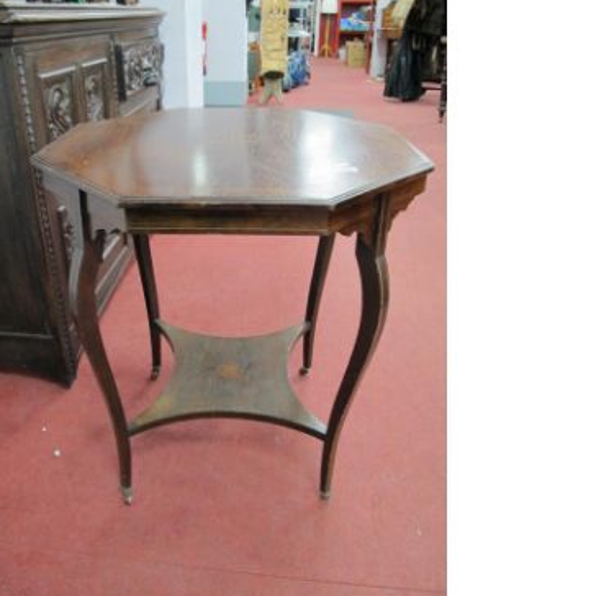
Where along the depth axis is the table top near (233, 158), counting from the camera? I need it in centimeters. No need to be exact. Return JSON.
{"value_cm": 126}
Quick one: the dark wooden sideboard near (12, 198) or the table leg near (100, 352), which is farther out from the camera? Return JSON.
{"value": "dark wooden sideboard"}
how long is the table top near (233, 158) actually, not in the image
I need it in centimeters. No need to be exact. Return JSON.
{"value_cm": 71}
